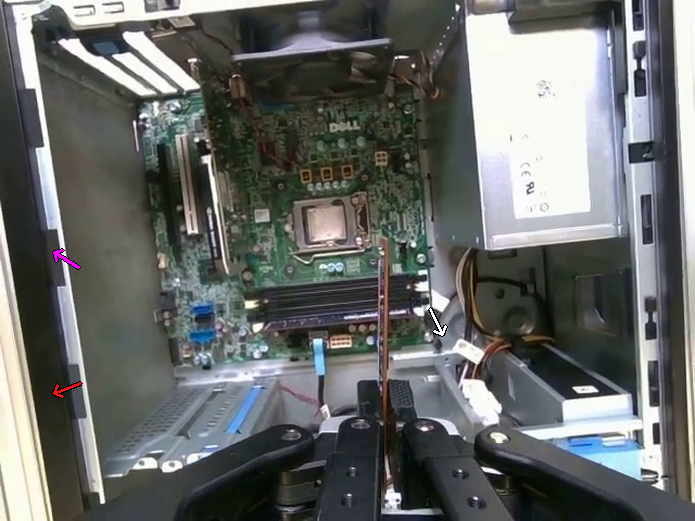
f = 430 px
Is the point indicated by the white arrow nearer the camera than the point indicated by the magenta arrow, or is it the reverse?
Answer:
Should be the point indicated by the magenta arrow.
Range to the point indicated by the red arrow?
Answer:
Around 23.8 cm.
